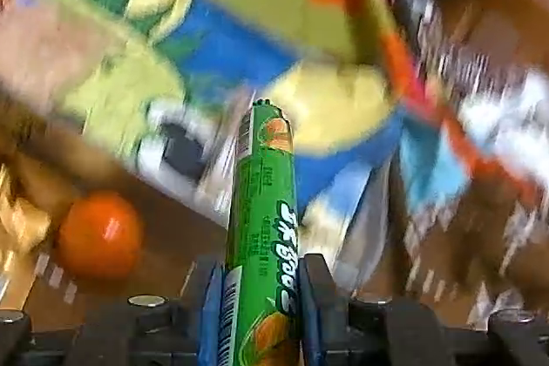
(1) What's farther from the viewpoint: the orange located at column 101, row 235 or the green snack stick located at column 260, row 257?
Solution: I'd go with the orange.
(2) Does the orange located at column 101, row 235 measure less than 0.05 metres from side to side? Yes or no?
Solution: Yes.
